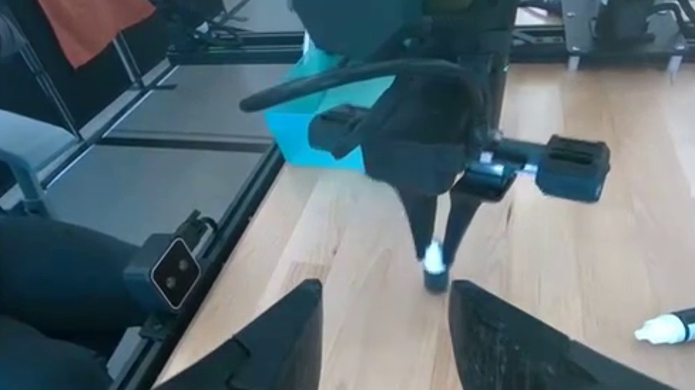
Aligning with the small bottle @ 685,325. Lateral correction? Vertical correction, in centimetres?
right by 20.1 cm; down by 10.2 cm
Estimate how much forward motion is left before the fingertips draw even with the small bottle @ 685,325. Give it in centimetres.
approximately 14.9 cm
